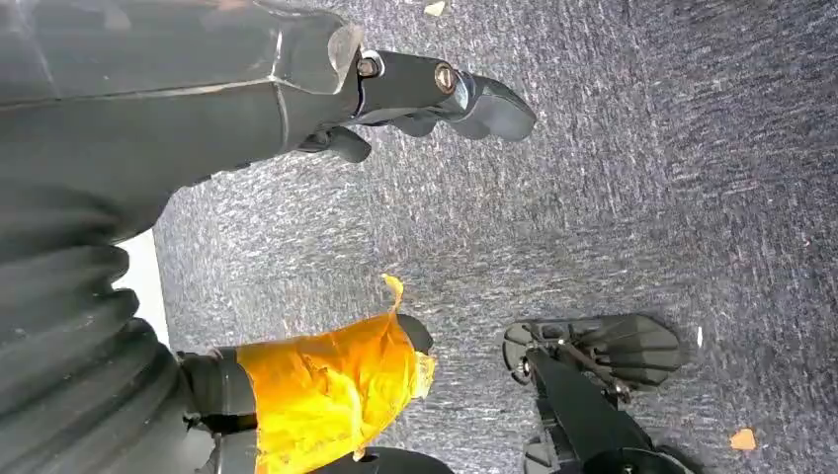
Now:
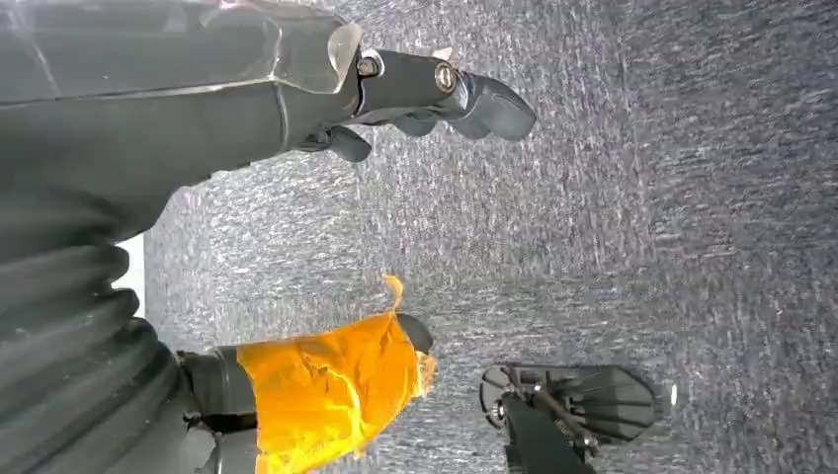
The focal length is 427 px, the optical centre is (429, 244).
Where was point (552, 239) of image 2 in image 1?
[565, 191]
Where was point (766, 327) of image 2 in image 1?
[793, 260]
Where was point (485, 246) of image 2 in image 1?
[496, 205]
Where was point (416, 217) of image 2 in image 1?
[423, 183]
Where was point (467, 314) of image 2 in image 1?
[484, 275]
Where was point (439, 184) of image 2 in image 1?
[443, 146]
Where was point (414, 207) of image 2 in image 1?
[420, 173]
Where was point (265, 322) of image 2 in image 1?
[282, 302]
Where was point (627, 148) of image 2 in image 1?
[637, 89]
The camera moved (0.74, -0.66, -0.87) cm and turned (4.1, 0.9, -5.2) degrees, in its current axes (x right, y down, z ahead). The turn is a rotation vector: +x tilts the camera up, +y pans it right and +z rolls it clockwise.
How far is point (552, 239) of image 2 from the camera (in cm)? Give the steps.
Same point in image 1: (565, 191)
Lens distortion: small
Corrected for the turn = (565, 191) rotated by (-4.1, -0.9, 5.2) degrees = (560, 234)
Shift in x = 560 - 552 = 8 px, too small to triangulate
Estimated depth ≈ 57.9 cm
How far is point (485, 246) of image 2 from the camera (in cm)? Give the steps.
Same point in image 1: (496, 205)
Lens distortion: small
Corrected for the turn = (496, 205) rotated by (-4.1, -0.9, 5.2) degrees = (491, 242)
Shift in x = 491 - 485 = 6 px, too small to triangulate
Estimated depth ≈ 63.2 cm
